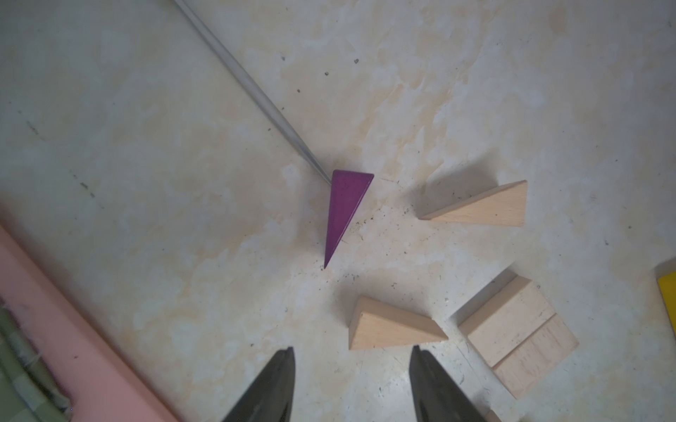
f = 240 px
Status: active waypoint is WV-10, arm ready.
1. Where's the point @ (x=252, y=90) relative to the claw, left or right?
Left
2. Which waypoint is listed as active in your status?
The active waypoint is WV-10.
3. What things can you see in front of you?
Wooden blocks, a purple triangular block, part of a yellow object, a pink edge, striped cloth, gripper fingers
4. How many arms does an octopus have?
An octopus has eight arms.
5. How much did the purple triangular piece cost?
I can't tell its price from the photo.
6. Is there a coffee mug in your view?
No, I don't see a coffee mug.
